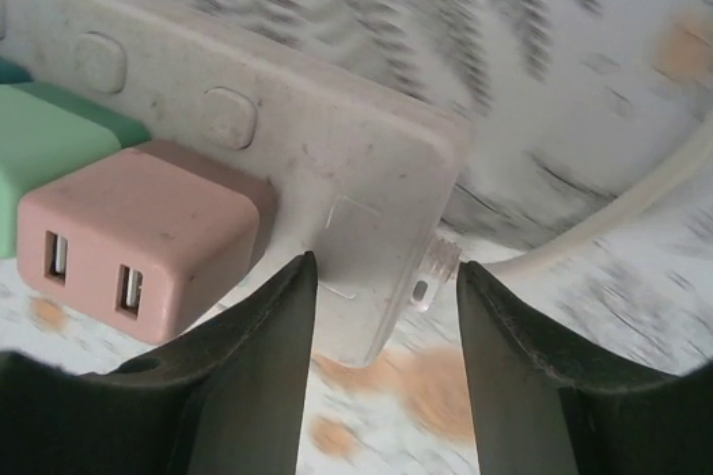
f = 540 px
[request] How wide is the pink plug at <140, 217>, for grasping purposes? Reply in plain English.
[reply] The pink plug at <140, 217> has a width of 1.8 inches.
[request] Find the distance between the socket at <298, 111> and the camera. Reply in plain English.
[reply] Looking through the camera, the socket at <298, 111> is about 5.2 inches away.
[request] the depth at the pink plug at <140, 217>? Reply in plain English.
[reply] The distance from the camera to the pink plug at <140, 217> is 4.4 inches.
